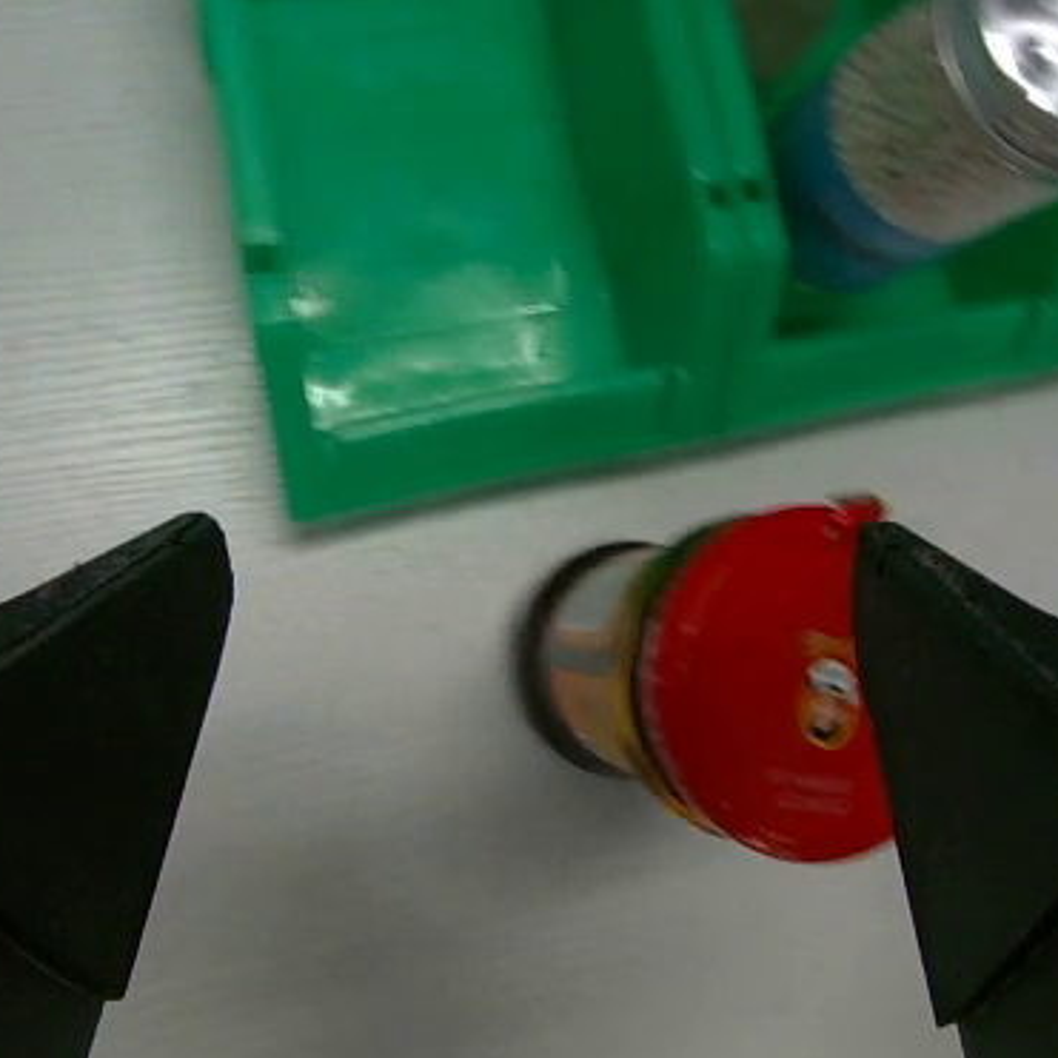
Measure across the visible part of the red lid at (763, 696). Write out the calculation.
True size: about 6.0 cm
Edges: (759, 517), (768, 853)
Size in pixels = sqrt((768 - 759)^2 + (853 - 517)^2) = 336 px
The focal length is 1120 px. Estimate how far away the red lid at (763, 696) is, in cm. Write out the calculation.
Distance from the camera = focal length * true size / size in pixels = 1120 * 6.0 / 336 = 20.0 cm
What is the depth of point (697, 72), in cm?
28.6
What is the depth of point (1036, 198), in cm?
25.1
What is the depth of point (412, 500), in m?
0.325
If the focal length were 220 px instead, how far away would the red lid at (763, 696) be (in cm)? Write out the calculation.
Distance from the camera = focal length * true size / size in pixels = 220 * 6.0 / 336 = 3.9 cm
